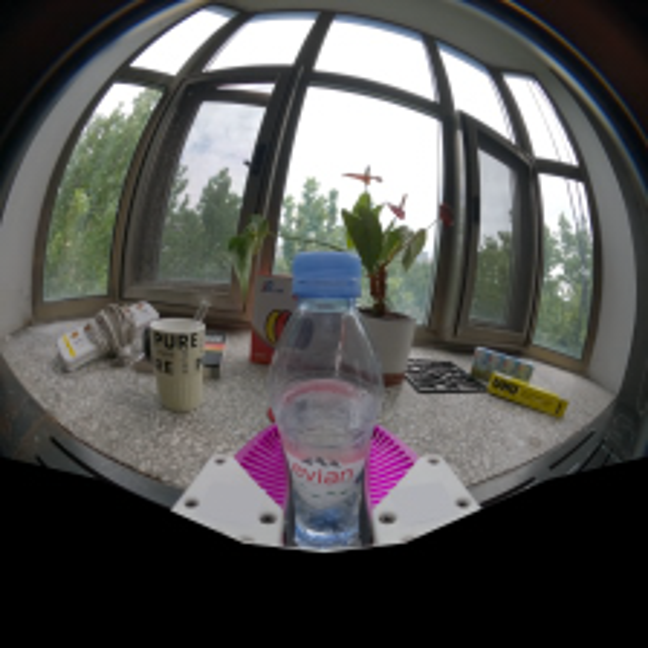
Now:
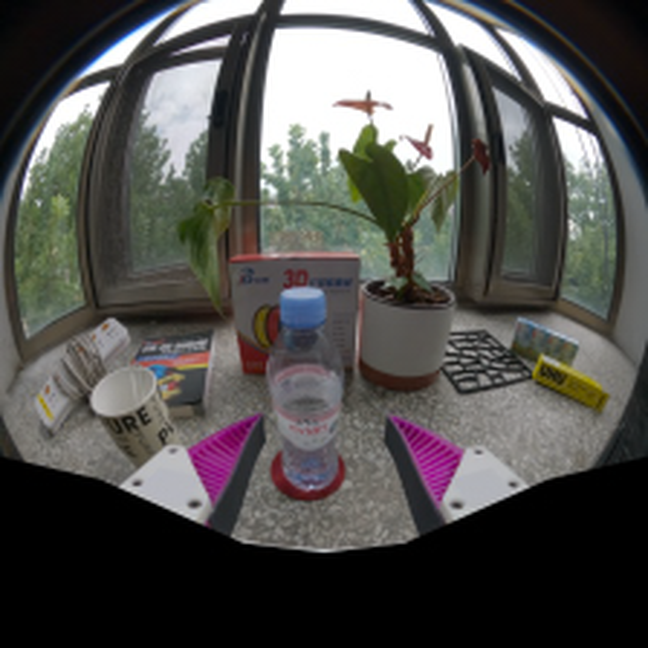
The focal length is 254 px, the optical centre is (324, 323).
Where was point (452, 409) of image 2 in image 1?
[410, 399]
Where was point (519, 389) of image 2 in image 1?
[473, 396]
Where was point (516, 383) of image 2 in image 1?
[470, 392]
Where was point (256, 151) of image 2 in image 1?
[280, 200]
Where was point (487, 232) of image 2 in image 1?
[458, 282]
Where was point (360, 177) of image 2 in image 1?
[353, 229]
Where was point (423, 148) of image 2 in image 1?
[398, 212]
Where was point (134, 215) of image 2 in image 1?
[171, 230]
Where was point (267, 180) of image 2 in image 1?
[285, 226]
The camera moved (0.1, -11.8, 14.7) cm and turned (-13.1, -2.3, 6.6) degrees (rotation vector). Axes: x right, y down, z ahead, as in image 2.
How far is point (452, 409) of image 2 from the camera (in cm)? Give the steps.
Match in image 1: (410, 399)
Lens distortion: too large to triangulate
Depth ≈ 35.6 cm
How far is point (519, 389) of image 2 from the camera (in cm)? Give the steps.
Match in image 1: (473, 396)
Lens distortion: too large to triangulate
Depth ≈ 37.8 cm
